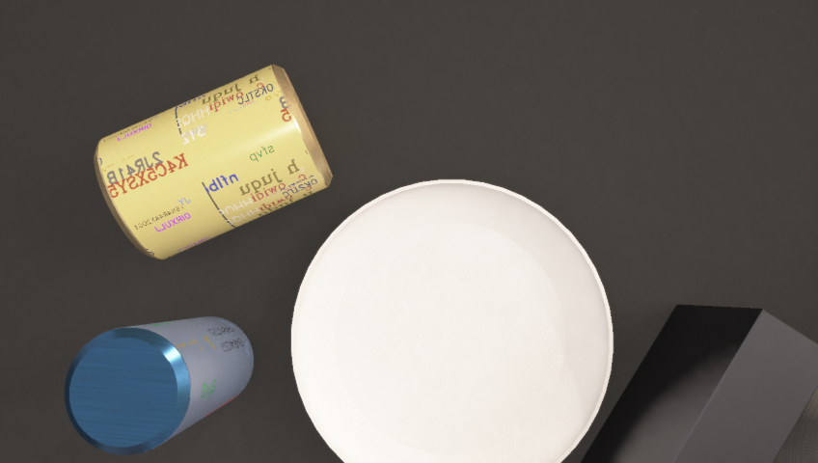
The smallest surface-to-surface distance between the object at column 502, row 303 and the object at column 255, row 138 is 2.1 cm.
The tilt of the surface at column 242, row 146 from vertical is 79 deg.
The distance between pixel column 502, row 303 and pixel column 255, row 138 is 17.5 cm.
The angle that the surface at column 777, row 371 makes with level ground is 0 deg.
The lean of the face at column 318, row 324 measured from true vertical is 65 deg.
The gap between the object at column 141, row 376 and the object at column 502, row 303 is 2.5 cm.
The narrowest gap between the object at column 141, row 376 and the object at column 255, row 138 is 3.6 cm.
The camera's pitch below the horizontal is 85 deg.
